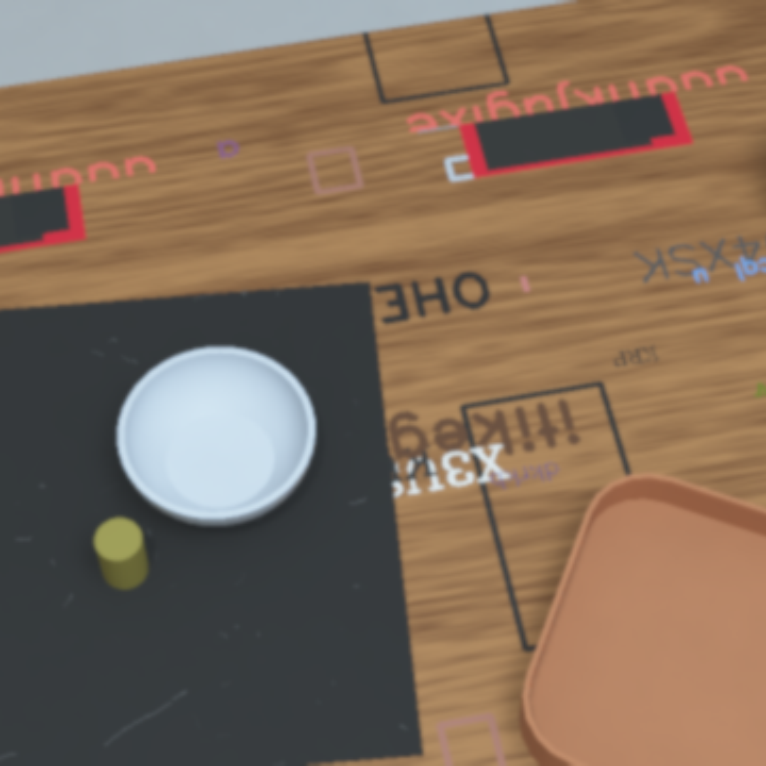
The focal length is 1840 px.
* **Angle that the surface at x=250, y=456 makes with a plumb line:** 90°
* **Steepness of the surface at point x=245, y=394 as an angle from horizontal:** 46°
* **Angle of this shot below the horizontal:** 58°
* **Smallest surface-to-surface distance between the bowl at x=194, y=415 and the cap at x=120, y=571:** 1.5 cm
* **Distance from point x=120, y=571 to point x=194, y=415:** 10.0 cm
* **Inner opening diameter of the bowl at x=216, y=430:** 8.9 cm
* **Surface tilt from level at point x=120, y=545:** 1°
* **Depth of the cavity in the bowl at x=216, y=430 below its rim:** 2.9 cm
